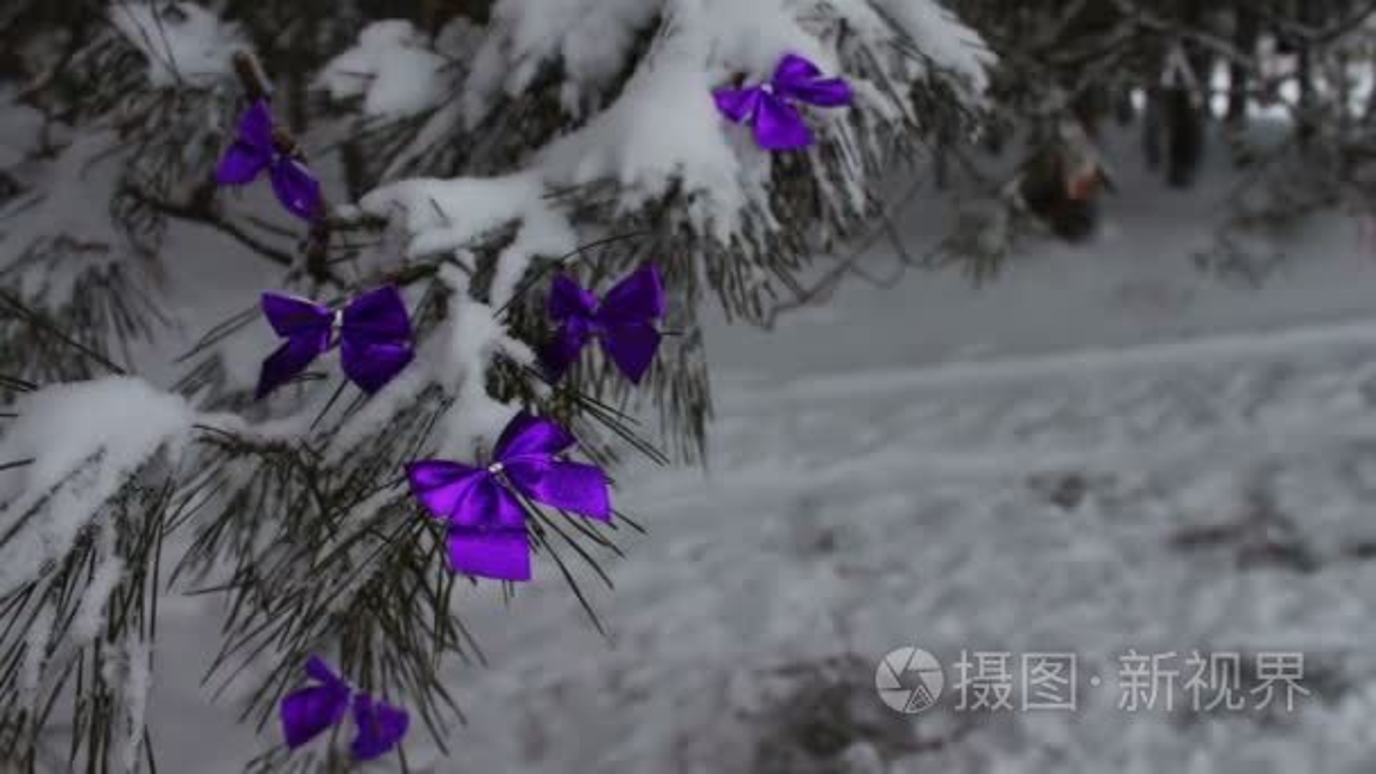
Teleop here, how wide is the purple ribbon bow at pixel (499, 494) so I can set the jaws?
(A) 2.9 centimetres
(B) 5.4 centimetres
(B)

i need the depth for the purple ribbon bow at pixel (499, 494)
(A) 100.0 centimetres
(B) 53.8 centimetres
(B)

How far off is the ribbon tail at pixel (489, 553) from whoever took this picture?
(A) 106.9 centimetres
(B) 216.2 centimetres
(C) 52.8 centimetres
(C)

